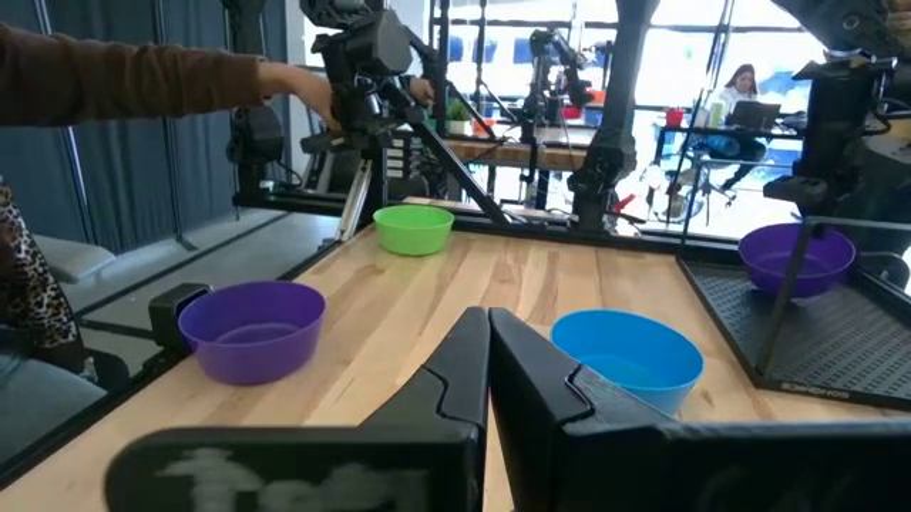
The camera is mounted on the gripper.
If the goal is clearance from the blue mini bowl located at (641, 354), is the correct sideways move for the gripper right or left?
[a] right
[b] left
b
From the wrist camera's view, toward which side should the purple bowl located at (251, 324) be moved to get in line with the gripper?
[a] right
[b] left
a
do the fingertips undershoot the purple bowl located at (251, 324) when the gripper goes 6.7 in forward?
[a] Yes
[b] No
a
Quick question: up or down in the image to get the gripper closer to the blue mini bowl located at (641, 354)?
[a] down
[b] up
a
